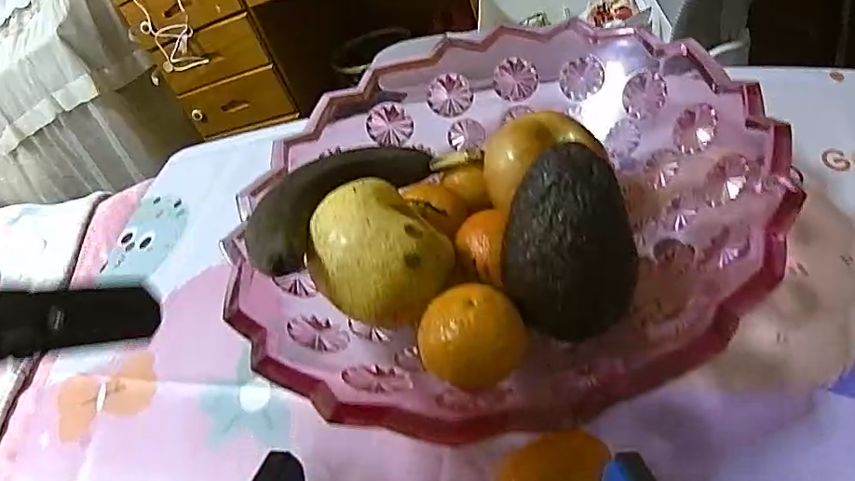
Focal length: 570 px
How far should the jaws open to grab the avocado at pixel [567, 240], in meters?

Around 0.05 m.

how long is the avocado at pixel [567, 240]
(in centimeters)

Around 8 cm.

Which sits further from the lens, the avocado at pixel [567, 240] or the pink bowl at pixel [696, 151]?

The pink bowl.

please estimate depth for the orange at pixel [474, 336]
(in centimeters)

Around 20 cm.

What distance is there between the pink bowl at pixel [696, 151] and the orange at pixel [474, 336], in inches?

Around 6 in.

